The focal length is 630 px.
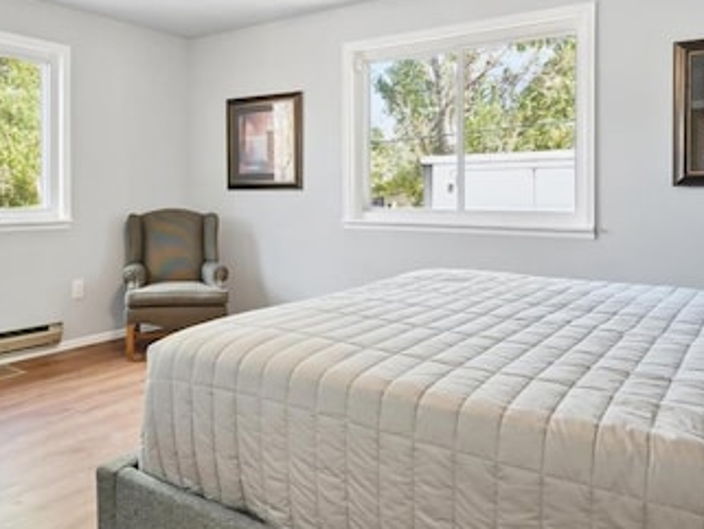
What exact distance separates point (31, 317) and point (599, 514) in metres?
3.98

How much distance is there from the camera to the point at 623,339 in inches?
76.5

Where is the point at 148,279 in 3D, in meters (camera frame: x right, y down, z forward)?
(-1.56, 0.11, 4.68)

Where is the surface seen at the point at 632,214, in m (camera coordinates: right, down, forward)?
(1.52, -0.30, 3.78)

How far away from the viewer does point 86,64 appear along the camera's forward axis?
4379 millimetres

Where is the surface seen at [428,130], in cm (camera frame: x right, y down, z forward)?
(50, -94, 444)

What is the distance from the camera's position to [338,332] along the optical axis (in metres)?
1.87

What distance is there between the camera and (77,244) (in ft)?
14.7

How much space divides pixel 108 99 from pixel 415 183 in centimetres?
240

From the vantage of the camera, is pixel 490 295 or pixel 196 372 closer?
pixel 196 372

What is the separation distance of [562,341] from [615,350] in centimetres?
13

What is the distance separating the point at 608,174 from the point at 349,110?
5.68 ft

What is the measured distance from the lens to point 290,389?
1523mm

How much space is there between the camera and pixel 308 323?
195 centimetres

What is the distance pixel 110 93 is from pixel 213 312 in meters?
1.89

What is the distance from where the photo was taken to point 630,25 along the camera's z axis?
12.0 feet

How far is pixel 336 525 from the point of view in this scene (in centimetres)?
146

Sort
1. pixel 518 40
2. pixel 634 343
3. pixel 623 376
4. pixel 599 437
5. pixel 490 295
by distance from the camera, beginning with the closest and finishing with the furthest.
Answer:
pixel 599 437
pixel 623 376
pixel 634 343
pixel 490 295
pixel 518 40

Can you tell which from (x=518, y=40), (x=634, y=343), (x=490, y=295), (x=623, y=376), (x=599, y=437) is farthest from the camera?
(x=518, y=40)

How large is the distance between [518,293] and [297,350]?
4.39ft

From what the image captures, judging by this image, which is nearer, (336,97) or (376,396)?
(376,396)

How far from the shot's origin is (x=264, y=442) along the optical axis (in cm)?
155

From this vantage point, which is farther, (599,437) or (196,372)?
(196,372)
